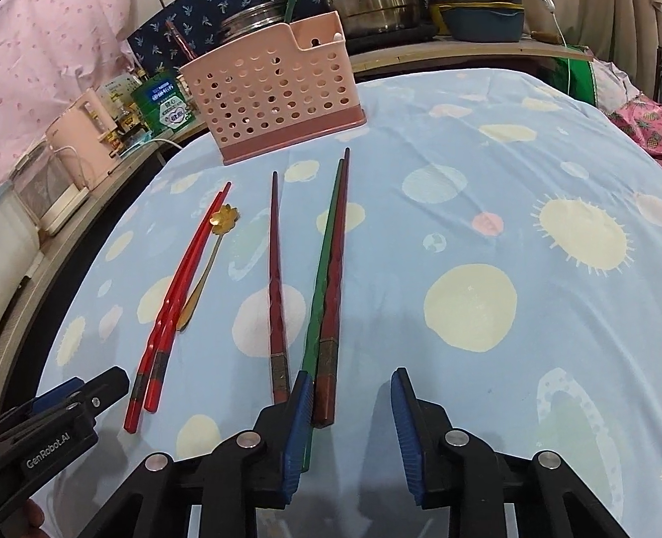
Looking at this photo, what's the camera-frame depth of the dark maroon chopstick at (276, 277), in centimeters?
18.8

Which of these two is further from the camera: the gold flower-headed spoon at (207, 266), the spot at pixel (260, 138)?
spot at pixel (260, 138)

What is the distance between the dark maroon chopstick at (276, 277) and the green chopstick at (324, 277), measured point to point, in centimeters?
3.2

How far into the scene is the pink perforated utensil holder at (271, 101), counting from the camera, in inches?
12.4

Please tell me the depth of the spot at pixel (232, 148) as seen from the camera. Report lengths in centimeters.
35.7

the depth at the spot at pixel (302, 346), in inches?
5.9

